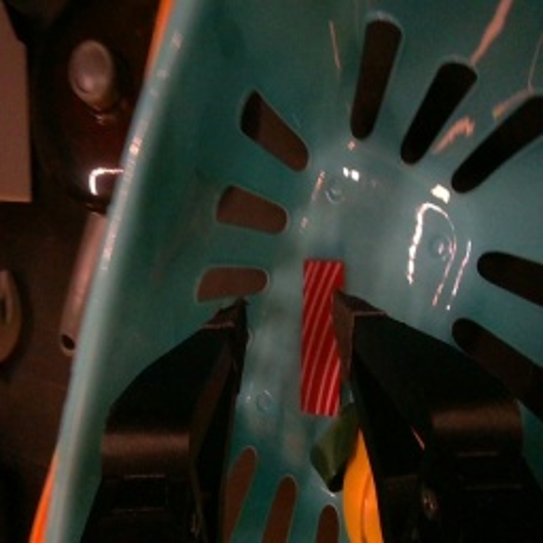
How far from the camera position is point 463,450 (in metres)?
0.070

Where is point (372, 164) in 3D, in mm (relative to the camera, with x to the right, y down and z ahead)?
(62, -50, 209)

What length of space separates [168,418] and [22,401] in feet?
0.966

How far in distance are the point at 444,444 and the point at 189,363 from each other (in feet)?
0.215

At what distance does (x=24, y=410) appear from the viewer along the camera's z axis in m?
0.286

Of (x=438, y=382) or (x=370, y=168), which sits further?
(x=370, y=168)

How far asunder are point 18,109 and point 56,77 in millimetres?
75

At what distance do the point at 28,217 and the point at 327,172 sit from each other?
0.246 meters

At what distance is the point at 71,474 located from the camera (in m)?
0.131

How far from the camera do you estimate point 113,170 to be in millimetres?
207

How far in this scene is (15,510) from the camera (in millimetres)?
294

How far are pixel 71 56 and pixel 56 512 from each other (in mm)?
195

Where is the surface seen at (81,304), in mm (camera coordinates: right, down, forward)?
(-133, 18, 229)

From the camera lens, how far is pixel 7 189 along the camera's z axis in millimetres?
251

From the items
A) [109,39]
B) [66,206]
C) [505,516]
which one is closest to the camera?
[505,516]

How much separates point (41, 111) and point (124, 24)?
72 millimetres

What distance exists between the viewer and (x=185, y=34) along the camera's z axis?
11.3 cm

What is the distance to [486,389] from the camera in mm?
77

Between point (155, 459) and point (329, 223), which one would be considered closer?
point (155, 459)

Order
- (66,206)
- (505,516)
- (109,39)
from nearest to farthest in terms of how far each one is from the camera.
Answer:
(505,516) → (109,39) → (66,206)

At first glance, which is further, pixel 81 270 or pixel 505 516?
pixel 81 270

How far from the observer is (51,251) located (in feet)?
0.893

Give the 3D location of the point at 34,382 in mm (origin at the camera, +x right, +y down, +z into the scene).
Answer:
(-204, 73, 282)
